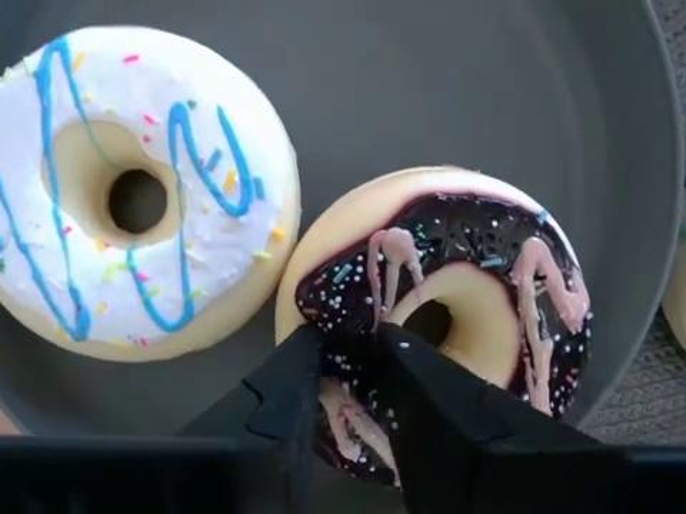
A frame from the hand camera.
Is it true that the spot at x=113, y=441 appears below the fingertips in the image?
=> Yep
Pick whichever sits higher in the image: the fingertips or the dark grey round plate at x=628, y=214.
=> The dark grey round plate at x=628, y=214
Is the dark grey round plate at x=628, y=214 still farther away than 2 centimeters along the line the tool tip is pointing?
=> Yep
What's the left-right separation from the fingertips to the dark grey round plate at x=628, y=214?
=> 9.2 centimeters to the right
